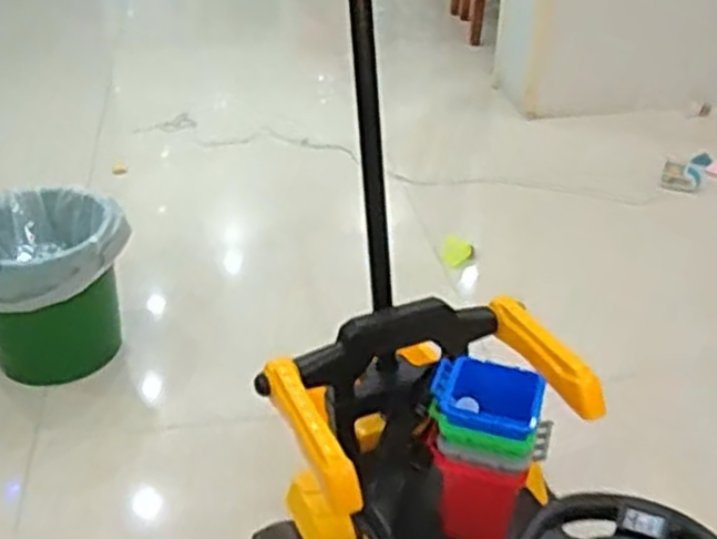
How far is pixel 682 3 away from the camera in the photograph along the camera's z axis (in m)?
2.286

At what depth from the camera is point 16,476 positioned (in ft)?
4.072

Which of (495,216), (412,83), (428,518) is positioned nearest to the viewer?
(428,518)

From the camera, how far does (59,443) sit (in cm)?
131.0

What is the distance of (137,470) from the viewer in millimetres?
1262

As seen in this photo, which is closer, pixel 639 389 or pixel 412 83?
pixel 639 389

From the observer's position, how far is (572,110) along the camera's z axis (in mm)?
2414

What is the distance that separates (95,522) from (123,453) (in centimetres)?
14.5

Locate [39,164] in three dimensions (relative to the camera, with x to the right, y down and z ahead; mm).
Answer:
(-826, -271, 2131)

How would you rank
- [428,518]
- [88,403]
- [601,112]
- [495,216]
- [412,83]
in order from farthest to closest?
[412,83]
[601,112]
[495,216]
[88,403]
[428,518]

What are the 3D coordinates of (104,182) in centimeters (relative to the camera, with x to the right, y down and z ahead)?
(-64.9, -22.3, 211.0)

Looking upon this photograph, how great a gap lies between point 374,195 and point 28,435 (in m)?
0.762

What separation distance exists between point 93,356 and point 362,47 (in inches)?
33.20

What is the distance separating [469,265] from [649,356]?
1.387ft

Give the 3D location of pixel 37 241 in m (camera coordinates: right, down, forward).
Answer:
(-0.578, -0.051, 1.484)

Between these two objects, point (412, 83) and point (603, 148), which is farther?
point (412, 83)

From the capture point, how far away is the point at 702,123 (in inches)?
94.54

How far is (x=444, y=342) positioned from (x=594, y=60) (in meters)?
1.654

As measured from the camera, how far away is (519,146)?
2502 millimetres

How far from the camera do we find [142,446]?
1.310 metres

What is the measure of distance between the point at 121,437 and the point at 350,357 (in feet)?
1.934

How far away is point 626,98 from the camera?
2405mm

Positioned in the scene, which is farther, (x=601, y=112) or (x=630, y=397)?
(x=601, y=112)
